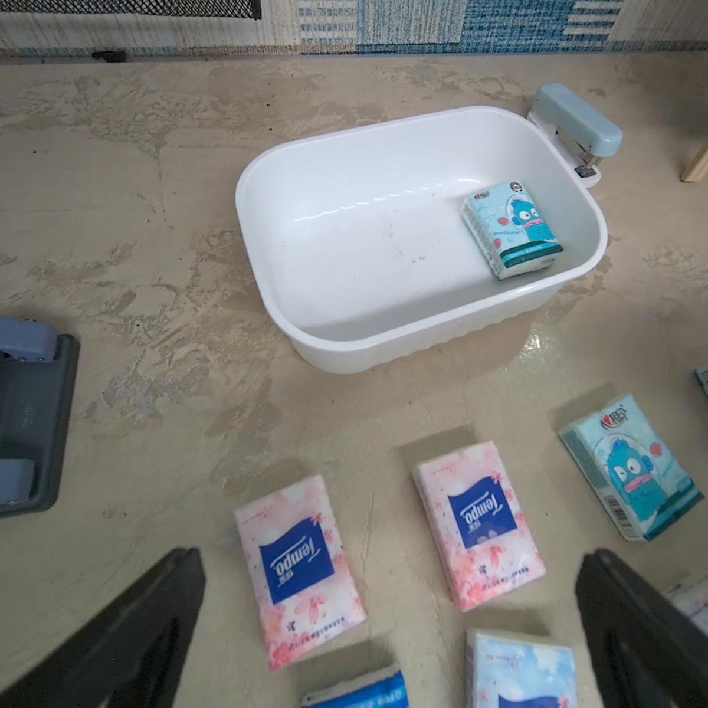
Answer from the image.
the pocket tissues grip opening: 5.1 cm
